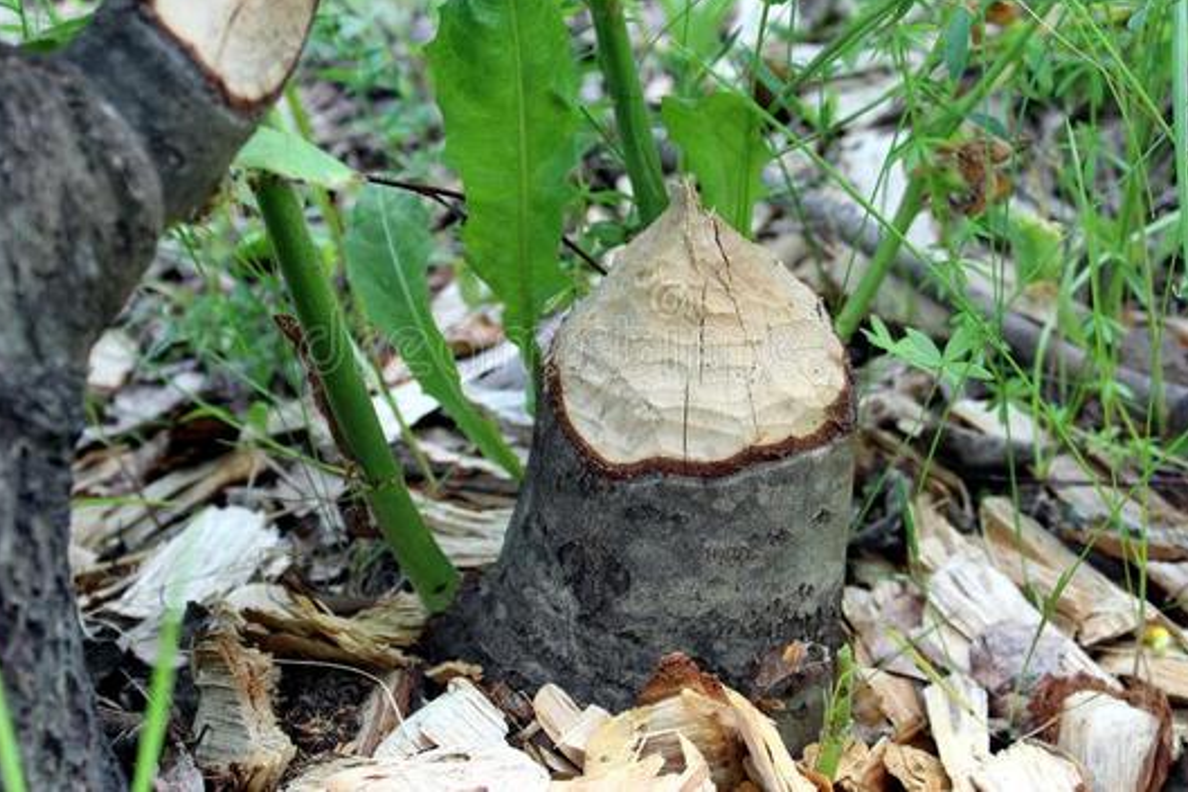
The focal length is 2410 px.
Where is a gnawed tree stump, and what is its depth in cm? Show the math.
Position in the image: (678, 484)
Edge pixels: (610, 705), (745, 241)
Apparent size = sqrt((745 - 610)**2 + (705 - 241)**2) = 483 px
True size ~ 15.4 cm
Depth = focal length * true size / apparent size = 2410 * 15.4 / 483 = 76.8 cm
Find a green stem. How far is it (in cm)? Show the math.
Position in the image: (352, 392)
Edge pixels: (262, 176), (437, 608)
Apparent size = sqrt((437 - 262)**2 + (608 - 176)**2) = 466 px
True size ~ 15.6 cm
Depth = focal length * true size / apparent size = 2410 * 15.6 / 466 = 80.7 cm
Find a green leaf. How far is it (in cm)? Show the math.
Position in the image: (410, 307)
Edge pixels: (361, 194), (514, 478)
Apparent size = sqrt((514 - 361)**2 + (478 - 194)**2) = 323 px
True size ~ 11.7 cm
Depth = focal length * true size / apparent size = 2410 * 11.7 / 323 = 87.3 cm
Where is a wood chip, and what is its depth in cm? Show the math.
Position in the image: (993, 613)
Edge pixels: (919, 505), (1112, 685)
Apparent size = sqrt((1112 - 919)**2 + (685 - 505)**2) = 264 px
True size ~ 9.9 cm
Depth = focal length * true size / apparent size = 2410 * 9.9 / 264 = 90.4 cm
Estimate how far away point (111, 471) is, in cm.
107.3
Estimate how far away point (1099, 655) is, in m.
0.903
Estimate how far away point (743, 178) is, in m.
0.838
